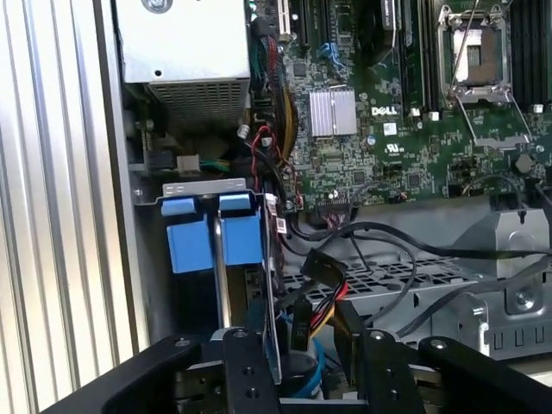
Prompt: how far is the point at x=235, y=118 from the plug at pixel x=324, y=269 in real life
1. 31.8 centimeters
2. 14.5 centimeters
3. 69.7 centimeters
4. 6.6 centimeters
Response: 2

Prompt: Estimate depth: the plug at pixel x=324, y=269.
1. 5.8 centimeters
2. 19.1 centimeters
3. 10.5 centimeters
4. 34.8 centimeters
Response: 2

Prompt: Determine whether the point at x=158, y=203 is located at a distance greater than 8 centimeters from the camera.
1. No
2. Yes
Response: 2

